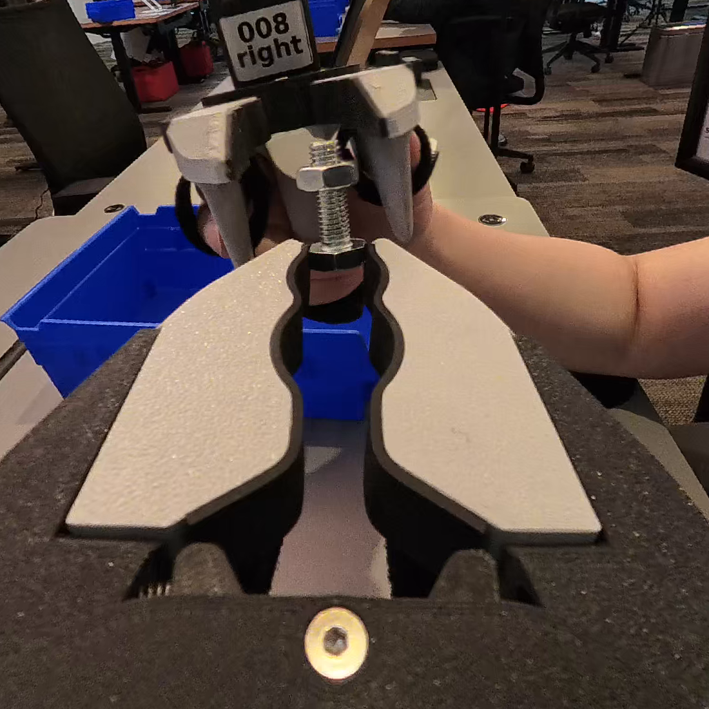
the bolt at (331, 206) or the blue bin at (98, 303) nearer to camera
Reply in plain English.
Comparing the bolt at (331, 206) and the blue bin at (98, 303), the smaller distance from the camera belongs to the bolt.
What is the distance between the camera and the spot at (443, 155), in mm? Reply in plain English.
The spot at (443, 155) has a depth from the camera of 990 mm.
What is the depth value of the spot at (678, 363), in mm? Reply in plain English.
In this image, the depth of the spot at (678, 363) is roughly 383 mm.
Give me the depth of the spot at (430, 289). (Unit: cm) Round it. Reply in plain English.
The distance from the camera to the spot at (430, 289) is 11 cm.
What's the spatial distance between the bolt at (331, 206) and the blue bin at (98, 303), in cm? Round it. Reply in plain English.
A string stretched from the bolt at (331, 206) to the blue bin at (98, 303) would measure 45 cm.
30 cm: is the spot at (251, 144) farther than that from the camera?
No
